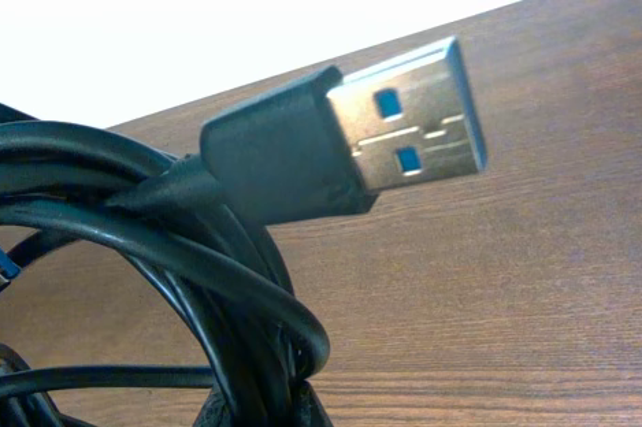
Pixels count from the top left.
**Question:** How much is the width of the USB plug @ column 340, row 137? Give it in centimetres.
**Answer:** approx. 2cm

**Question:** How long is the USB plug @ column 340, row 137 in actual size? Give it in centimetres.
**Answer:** approx. 4cm

